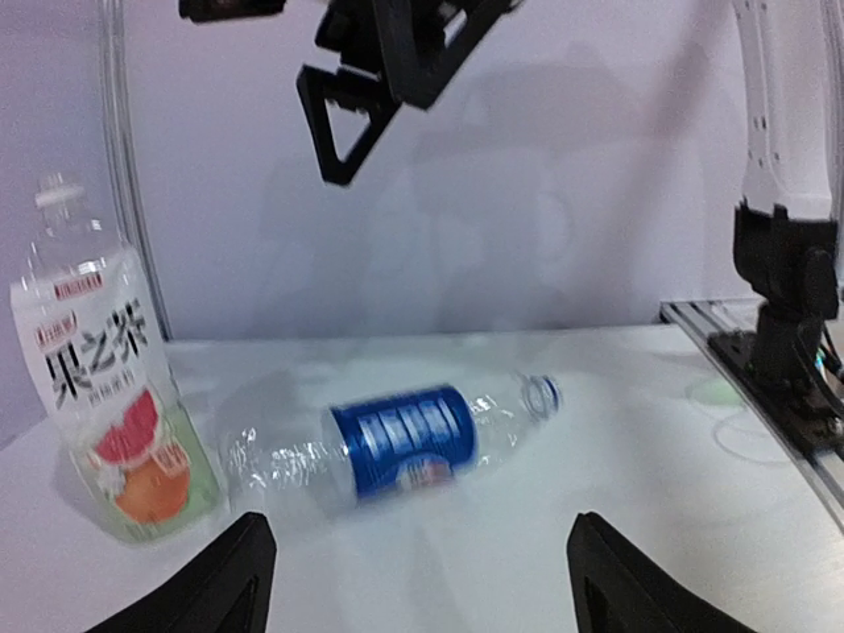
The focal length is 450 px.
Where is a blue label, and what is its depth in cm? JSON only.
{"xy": [409, 441], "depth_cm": 23.3}
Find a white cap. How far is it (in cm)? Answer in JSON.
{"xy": [57, 187], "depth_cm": 18.0}
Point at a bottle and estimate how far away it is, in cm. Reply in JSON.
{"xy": [92, 346], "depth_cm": 18.8}
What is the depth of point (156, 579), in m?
0.193
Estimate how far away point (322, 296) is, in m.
0.578
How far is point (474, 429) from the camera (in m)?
0.251
